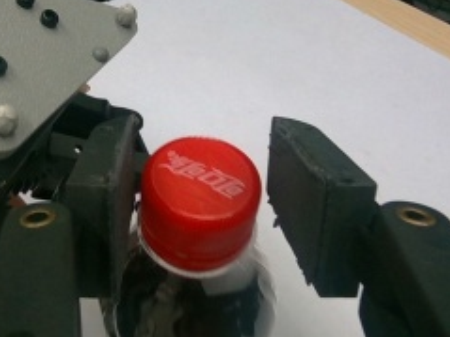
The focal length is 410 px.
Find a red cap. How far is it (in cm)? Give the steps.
Position in the image: (202, 185)
Edges: (142, 202), (257, 208)
Apparent span = sqrt((257 - 142)**2 + (208 - 202)**2) = 115 px
Actual span ~ 2.5 cm
Distance = focal length * actual span / apparent span = 410 * 2.5 / 115 = 8.9 cm
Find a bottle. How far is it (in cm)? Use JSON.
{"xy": [192, 305], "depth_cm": 11.9}
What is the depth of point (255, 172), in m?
0.091
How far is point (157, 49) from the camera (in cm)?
44.8
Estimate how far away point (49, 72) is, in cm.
7.6
